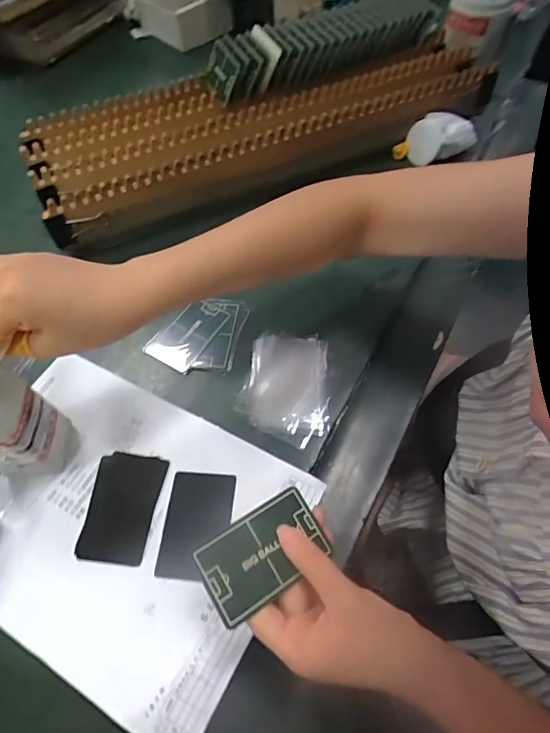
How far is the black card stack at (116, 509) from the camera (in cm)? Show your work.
Opposite edges: (137, 455), (105, 563)
Physical size ≈ 9.5 cm
Size in pixels = √((137 − 105)² + (563 − 455)²) = 113 px
Focal length ≈ 460 px
Depth = focal length × physical size / size in pixels = 460 × 9.5 / 113 = 38.7 cm
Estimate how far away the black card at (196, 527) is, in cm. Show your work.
Opposite edges: (209, 473), (186, 581)
Physical size ≈ 9.1 cm
Size in pixels = √((209 − 186)² + (581 − 473)²) = 110 px
Depth = focal length × physical size / size in pixels = 460 × 9.1 / 110 = 38.1 cm
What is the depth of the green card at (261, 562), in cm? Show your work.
Opposite edges: (207, 594), (315, 516)
Physical size ≈ 8.8 cm
Size in pixels = √((315 − 207)² + (594 − 516)²) = 133 px
Depth = focal length × physical size / size in pixels = 460 × 8.8 / 133 = 30.4 cm
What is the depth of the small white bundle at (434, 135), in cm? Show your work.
Opposite edges: (392, 150), (474, 129)
Physical size ≈ 11.0 cm
Size in pixels = √((474 − 392)² + (150 − 129)²) = 85 px
Depth = focal length × physical size / size in pixels = 460 × 11.0 / 85 = 59.5 cm
